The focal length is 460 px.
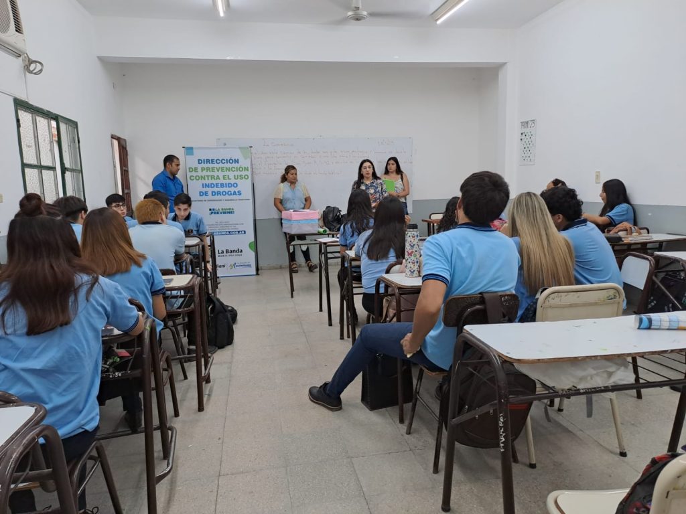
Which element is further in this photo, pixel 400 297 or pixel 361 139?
pixel 361 139

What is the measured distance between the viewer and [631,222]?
440 centimetres

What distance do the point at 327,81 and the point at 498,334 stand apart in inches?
238

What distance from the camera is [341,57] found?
5848 millimetres

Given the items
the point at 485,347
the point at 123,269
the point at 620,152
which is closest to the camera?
the point at 485,347

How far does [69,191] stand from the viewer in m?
4.21

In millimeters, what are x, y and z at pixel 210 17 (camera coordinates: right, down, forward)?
(-1570, -2828, 5398)

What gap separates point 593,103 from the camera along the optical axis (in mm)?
4867

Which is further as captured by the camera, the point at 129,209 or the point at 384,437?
the point at 129,209

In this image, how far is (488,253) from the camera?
171 centimetres

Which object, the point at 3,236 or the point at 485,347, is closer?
the point at 485,347

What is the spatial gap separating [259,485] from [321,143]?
555 centimetres

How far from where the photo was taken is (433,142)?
7160 mm

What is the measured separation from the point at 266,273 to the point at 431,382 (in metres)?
4.15

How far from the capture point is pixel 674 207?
4000 mm

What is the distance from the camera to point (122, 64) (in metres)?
6.15

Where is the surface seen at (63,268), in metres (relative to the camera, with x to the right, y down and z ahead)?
(-0.80, 0.03, 1.31)

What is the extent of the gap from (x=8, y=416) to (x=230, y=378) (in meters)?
1.92

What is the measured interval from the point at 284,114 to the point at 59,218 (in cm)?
566

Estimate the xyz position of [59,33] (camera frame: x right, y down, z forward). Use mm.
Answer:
(-2589, -2039, 4172)

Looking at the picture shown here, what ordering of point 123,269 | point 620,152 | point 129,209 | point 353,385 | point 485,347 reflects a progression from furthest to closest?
point 129,209 > point 620,152 > point 353,385 > point 123,269 > point 485,347

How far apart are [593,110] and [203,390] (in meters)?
4.75

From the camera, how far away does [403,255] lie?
3088 millimetres
